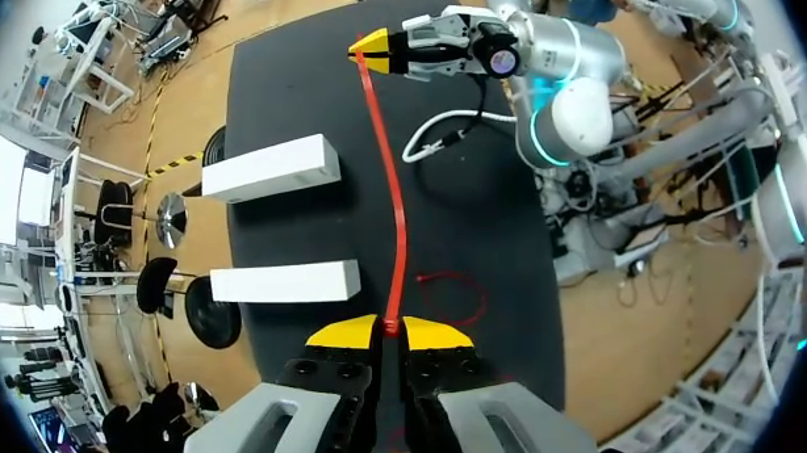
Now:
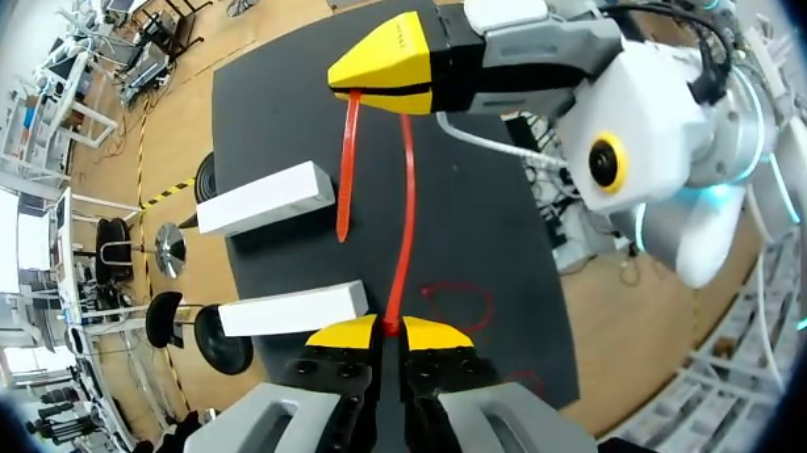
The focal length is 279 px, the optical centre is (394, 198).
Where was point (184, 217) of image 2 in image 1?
[189, 185]
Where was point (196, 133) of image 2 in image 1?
[210, 108]
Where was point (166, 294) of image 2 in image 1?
[161, 260]
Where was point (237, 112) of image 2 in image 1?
[254, 85]
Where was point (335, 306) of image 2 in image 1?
[328, 281]
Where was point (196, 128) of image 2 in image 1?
[211, 103]
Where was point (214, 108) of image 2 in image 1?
[232, 79]
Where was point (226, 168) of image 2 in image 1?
[236, 138]
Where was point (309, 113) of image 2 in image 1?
[325, 92]
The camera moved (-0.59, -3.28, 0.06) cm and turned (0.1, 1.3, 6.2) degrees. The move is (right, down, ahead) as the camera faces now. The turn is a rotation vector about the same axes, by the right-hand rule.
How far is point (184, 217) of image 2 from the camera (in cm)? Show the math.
Match in image 1: (189, 185)
Lens distortion: too large to triangulate
Estimated depth ~ 143.3 cm
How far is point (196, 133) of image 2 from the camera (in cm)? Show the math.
Match in image 1: (210, 108)
Lens distortion: too large to triangulate
Estimated depth ~ 152.7 cm
